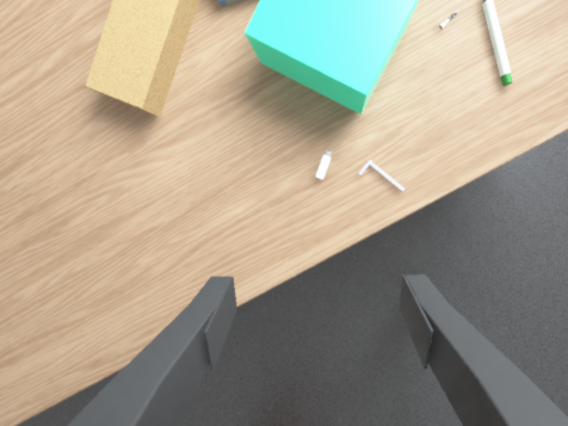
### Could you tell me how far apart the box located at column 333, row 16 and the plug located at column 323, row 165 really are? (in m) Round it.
~0.16 metres

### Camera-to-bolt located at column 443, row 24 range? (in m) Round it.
~0.34 metres

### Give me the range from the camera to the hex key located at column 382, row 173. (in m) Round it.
~0.36 metres

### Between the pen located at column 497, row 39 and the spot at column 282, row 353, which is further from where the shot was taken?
The spot at column 282, row 353

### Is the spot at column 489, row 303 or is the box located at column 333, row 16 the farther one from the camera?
The spot at column 489, row 303

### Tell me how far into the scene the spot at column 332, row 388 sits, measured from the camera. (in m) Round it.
~1.12 metres

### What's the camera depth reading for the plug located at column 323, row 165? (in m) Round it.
~0.38 metres

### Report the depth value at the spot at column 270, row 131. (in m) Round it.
~0.40 metres

